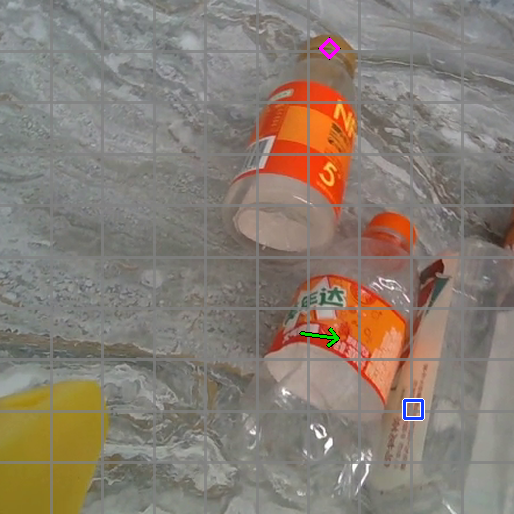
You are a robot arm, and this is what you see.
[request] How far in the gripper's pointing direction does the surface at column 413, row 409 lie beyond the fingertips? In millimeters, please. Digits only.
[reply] 82
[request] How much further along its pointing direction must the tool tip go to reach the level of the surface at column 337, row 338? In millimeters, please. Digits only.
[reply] 88
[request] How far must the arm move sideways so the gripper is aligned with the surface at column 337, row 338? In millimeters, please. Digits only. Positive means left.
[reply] -3
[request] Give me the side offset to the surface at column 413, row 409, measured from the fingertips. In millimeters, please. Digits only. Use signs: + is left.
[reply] -37
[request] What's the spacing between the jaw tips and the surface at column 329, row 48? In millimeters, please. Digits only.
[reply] 258
